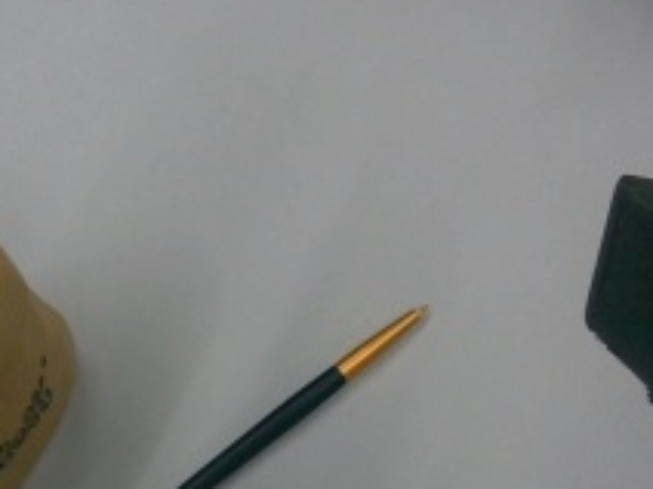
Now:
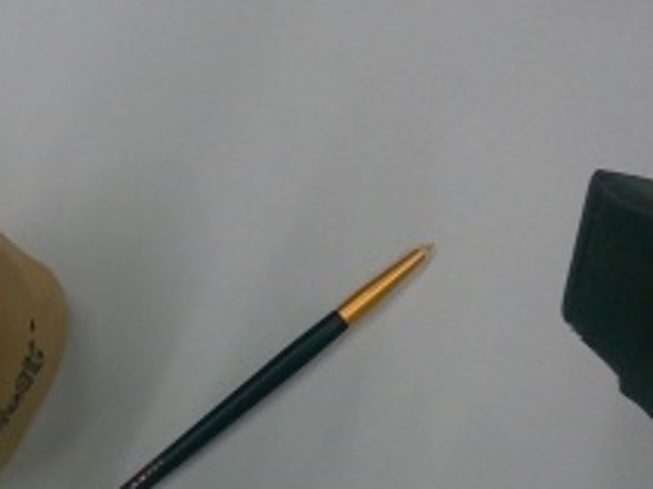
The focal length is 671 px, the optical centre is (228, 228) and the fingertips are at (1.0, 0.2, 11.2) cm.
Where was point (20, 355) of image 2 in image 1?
[29, 388]
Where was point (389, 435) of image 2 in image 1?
out of view
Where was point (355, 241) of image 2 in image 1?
[355, 301]
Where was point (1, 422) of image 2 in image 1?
[6, 455]
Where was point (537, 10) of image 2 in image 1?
[526, 100]
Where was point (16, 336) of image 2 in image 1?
[27, 369]
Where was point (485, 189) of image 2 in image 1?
[479, 256]
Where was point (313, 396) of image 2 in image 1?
[313, 449]
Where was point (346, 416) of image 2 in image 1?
[346, 469]
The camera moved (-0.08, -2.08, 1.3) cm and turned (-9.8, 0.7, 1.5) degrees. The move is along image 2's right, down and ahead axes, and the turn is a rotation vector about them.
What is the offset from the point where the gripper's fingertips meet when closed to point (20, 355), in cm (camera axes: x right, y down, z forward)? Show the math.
Same point in image 1: (29, 388)
Lens distortion: small
Without the rotation = (29, 388) rotated by (9.8, -0.7, -1.5) degrees = (28, 276)
Parallax in y = 276 - 355 = -79 px
Pixels from centre = 276 - 228 = 48 px
Depth = (focal length * move down - pixels from centre * move ahead) / parallax = (671 * (-2.08) - 48 * 1.3) / (-79) = (-1395.68 - 62.4) / (-79) = -1458.08 / (-79) = 18.5 cm
Right of the camera = (x - centre x) * depth / focal length = (20 - 228) * 18.5 / 671 = -5.7 cm
Down from the camera = (y - centre y) * depth / focal length = (355 - 228) * 18.5 / 671 = 3.5 cm
Offset = (right, down, depth) - fingertips = (-5.7, 3.5, 18.5) - (1.0, 0.2, 11.2) = (-6.7, 3.3, 7.3) cm
Between the fingers? no
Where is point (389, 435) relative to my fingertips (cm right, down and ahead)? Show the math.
Same point in image 1: out of view, so can't triangulate
Estimated depth ~ 21.0 cm
Right of the camera = (x - centre x) * depth / focal length = (389 - 228) * 21.0 / 671 = 5.0 cm
Down from the camera = (y - centre y) * depth / focal length = (435 - 228) * 21.0 / 671 = 6.5 cm
Offset = (right, down, depth) - fingertips = (5.0, 6.5, 21.0) - (1.0, 0.2, 11.2) = (4.0, 6.3, 9.8) cm
Between the fingers? no
